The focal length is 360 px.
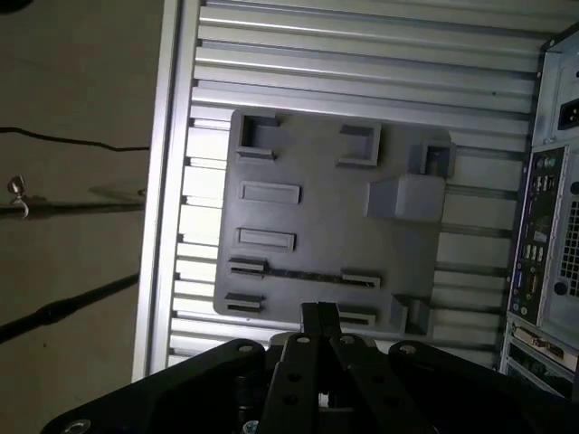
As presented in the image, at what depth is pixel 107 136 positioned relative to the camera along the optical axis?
1134 mm

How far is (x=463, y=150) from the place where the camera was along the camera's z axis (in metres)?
0.355

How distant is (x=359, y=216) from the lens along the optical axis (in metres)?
0.353

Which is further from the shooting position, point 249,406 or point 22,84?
point 22,84

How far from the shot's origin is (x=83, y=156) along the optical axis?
1.140 meters

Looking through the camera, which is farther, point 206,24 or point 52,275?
point 52,275

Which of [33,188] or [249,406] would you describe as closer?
[249,406]

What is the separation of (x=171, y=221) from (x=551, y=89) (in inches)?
15.45

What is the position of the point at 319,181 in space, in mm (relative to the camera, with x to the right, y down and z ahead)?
(29, -39, 352)

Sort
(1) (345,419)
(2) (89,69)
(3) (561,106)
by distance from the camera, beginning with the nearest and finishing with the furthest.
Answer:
(1) (345,419), (3) (561,106), (2) (89,69)

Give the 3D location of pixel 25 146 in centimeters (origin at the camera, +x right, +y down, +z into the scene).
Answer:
(-85.7, -24.0, 114.6)

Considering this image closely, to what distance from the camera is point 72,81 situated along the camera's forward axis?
1130 mm

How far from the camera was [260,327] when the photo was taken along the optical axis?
0.369m

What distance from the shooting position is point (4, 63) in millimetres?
1139

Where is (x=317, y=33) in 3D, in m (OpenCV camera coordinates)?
(0.028, -0.185, 0.351)

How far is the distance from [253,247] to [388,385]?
27.2cm

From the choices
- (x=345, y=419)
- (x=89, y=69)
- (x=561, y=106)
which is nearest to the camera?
(x=345, y=419)

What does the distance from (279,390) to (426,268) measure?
304 millimetres

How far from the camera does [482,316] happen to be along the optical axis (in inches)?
14.31

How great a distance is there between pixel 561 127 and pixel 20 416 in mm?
1606

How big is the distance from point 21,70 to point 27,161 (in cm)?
29.2

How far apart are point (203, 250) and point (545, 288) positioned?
31.4cm

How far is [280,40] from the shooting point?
353mm
